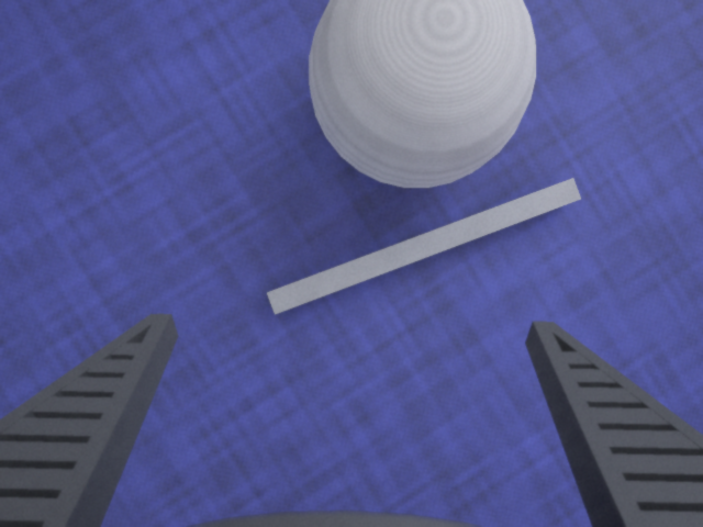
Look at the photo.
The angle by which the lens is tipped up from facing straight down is 3 degrees.
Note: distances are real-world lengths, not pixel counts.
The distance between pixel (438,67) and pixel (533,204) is 7.6 centimetres.
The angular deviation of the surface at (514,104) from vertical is 37 degrees.
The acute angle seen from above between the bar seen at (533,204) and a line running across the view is 21 degrees.
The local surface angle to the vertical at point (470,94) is 54 degrees.
